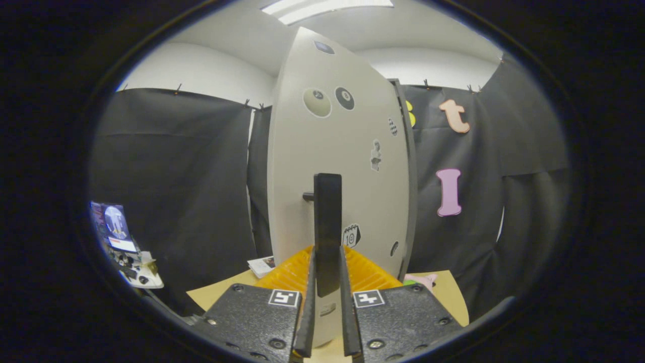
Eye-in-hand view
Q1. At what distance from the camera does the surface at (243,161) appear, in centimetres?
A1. 114 centimetres

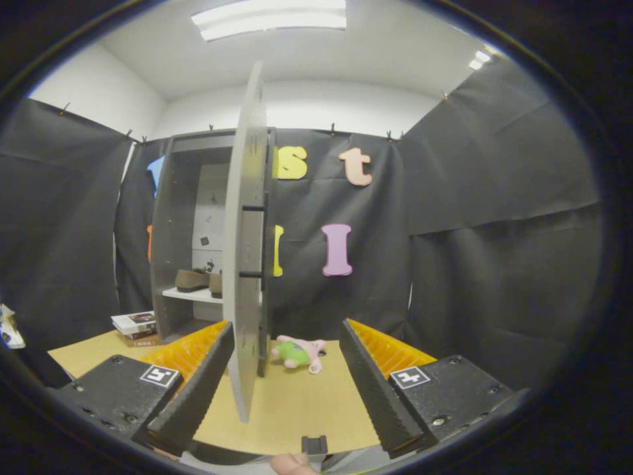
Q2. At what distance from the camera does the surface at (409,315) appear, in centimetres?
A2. 113 centimetres

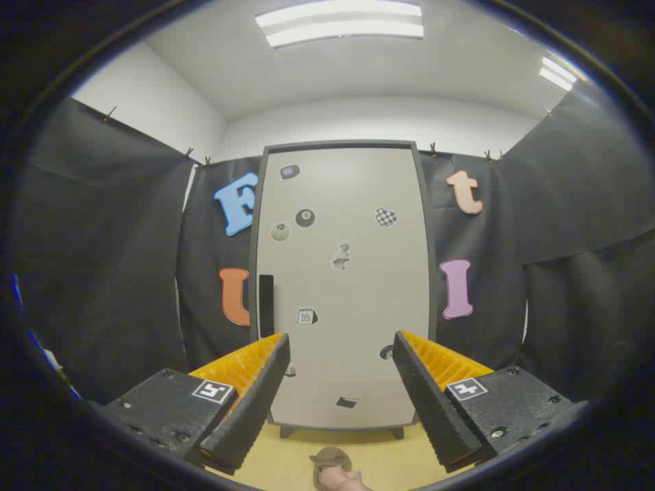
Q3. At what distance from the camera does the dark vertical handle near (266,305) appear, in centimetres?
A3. 44 centimetres

